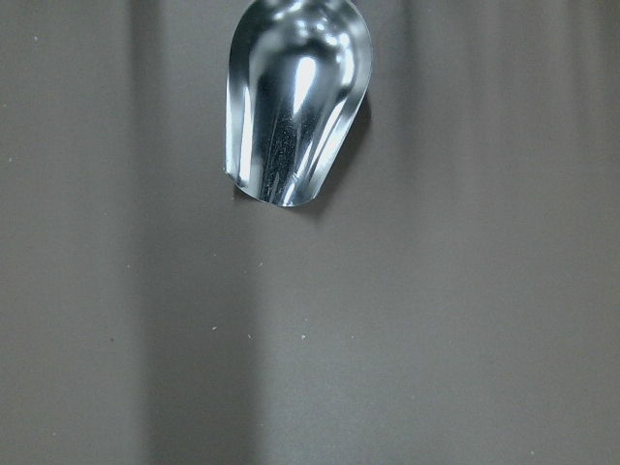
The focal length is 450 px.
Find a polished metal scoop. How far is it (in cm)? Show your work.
Pixel: (300, 52)
Edge pixels: (228, 98), (359, 105)
Size in the image = √((359 − 228)² + (105 − 98)²) = 131 px
True size ≈ 9.0 cm
Depth = focal length × true size / size in the image = 450 × 9.0 / 131 = 30.9 cm
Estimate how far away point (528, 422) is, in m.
0.329
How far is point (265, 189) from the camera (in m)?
0.320
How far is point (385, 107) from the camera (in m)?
0.332
